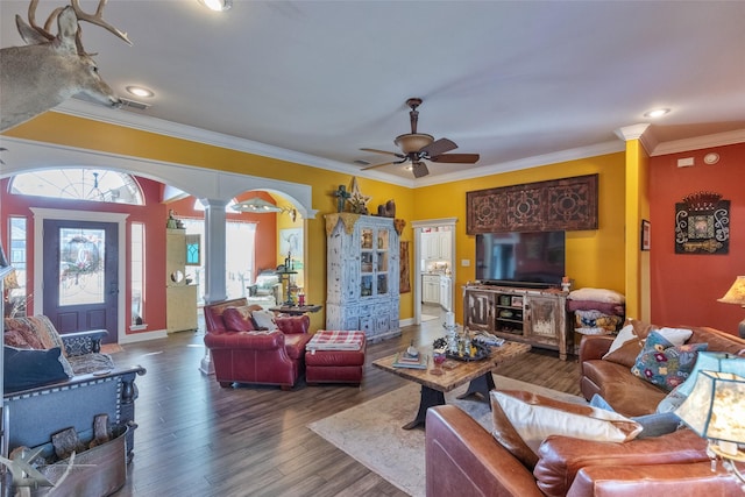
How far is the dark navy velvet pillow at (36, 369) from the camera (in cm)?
200.6
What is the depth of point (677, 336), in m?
2.740
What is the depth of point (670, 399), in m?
1.838
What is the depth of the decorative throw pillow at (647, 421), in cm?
140.6
